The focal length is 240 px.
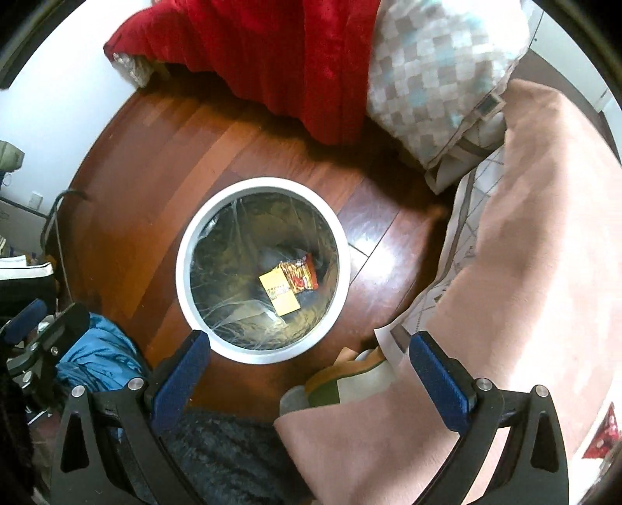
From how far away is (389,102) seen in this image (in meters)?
0.334

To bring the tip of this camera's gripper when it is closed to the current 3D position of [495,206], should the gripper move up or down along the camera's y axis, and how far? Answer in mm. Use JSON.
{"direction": "up", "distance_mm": 101}

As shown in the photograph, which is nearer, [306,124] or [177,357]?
[177,357]

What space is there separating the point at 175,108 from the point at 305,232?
0.931 meters

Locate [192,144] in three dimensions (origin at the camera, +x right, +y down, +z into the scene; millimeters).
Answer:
(-413, -424, 704)

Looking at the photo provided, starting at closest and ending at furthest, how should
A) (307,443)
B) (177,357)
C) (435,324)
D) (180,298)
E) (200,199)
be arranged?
(177,357) → (307,443) → (435,324) → (180,298) → (200,199)

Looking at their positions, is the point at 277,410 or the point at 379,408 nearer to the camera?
the point at 379,408

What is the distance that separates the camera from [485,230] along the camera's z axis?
209mm

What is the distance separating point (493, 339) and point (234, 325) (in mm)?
347

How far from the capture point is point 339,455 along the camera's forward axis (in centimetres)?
15.4

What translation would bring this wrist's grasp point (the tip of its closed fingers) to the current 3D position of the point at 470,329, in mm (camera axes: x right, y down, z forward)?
(123, 15, 20)

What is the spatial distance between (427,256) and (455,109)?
35.8 centimetres

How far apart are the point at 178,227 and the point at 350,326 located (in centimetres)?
56.8

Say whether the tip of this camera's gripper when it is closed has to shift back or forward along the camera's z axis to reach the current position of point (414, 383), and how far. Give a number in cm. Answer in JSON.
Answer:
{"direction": "forward", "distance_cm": 4.2}

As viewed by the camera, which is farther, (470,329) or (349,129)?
(349,129)

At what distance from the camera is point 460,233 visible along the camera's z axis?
323 millimetres

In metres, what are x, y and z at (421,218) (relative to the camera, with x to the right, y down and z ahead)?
(0.281, -0.114, 0.547)

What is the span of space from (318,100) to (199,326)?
470 mm

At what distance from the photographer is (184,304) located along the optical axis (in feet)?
1.008

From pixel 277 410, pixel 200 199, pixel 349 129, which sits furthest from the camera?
pixel 200 199

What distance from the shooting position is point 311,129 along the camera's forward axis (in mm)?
531

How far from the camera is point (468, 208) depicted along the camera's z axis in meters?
0.320

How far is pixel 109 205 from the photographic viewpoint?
74.0cm

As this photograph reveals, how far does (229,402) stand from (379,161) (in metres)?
0.764

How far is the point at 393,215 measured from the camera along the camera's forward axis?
1.835 feet

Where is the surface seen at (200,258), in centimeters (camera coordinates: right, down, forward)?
(-17.0, -0.9, 35.2)

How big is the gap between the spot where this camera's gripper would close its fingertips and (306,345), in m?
0.159
